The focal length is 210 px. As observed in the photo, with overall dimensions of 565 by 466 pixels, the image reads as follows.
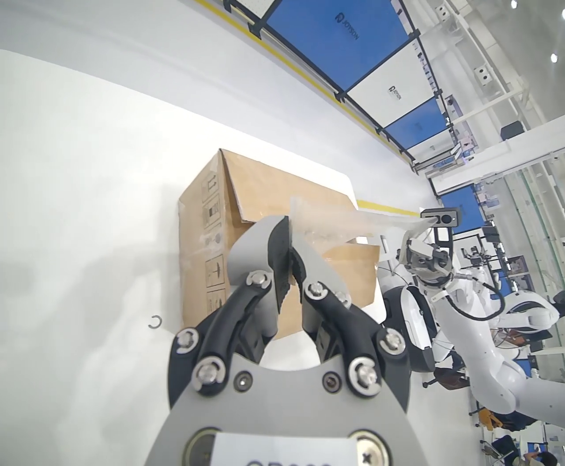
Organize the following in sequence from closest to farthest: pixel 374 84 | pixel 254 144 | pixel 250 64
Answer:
1. pixel 254 144
2. pixel 250 64
3. pixel 374 84

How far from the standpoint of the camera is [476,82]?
13.197ft

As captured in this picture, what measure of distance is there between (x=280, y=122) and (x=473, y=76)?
16.521 ft

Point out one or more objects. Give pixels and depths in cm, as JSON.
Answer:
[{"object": "cardboard box", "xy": [264, 190], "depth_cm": 27.6}]

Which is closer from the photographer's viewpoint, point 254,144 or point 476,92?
point 254,144

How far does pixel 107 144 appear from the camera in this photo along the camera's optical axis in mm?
318

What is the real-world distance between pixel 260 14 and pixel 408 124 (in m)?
3.301

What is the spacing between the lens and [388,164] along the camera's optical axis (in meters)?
3.771

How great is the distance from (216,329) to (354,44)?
317.8cm

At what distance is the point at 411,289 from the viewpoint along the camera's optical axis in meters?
1.992

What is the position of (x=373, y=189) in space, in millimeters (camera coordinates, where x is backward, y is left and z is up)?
(-2913, -1176, 595)

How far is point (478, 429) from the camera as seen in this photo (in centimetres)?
327.1

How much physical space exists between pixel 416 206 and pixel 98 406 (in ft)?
16.513

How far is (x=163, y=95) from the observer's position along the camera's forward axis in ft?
3.713

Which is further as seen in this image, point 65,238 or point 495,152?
point 495,152

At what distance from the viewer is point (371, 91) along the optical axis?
9.856 feet

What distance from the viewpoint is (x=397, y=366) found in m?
0.065

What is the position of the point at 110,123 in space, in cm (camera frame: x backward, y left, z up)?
(-32.9, 29.4, 18.1)
